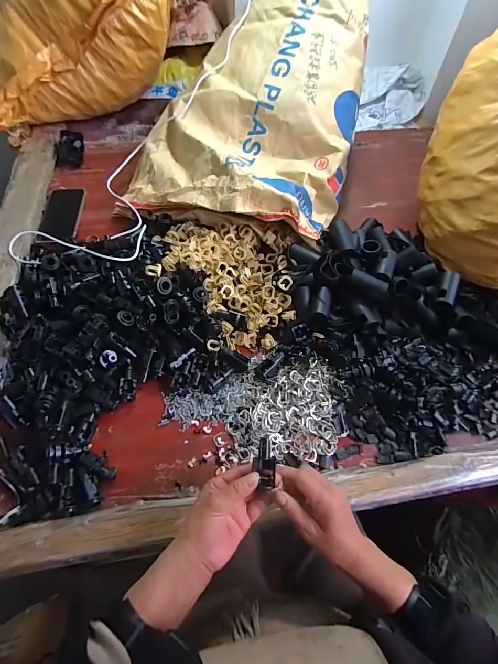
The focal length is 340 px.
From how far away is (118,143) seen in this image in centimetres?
90.5

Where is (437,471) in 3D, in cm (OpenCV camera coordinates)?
(25.7, 19.0, 45.8)

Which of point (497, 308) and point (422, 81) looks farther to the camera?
point (422, 81)

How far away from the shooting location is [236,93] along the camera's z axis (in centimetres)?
69.6

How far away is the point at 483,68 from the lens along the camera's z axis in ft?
1.84

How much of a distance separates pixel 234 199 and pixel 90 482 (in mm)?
495

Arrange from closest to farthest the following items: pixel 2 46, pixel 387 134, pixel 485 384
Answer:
pixel 485 384 → pixel 2 46 → pixel 387 134

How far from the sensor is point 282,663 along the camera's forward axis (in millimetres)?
237

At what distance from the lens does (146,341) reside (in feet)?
1.81

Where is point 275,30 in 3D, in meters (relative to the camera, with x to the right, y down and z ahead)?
(0.054, -0.621, 0.695)

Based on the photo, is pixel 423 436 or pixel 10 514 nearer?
pixel 10 514

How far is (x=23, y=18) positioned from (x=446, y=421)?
1184 millimetres

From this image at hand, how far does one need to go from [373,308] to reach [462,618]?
1.333 feet

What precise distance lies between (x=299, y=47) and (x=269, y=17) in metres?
0.11

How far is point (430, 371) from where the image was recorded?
0.54 meters

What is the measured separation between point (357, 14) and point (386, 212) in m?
0.40

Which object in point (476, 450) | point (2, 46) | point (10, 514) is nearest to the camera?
point (10, 514)

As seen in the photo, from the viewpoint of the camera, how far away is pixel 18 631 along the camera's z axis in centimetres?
85.1

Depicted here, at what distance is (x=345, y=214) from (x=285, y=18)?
40.9cm

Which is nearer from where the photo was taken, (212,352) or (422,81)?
(212,352)

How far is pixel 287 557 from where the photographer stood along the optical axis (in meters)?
0.54

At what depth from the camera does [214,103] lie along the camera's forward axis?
712 millimetres

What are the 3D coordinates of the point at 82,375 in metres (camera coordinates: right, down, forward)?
(-0.241, 0.063, 0.490)
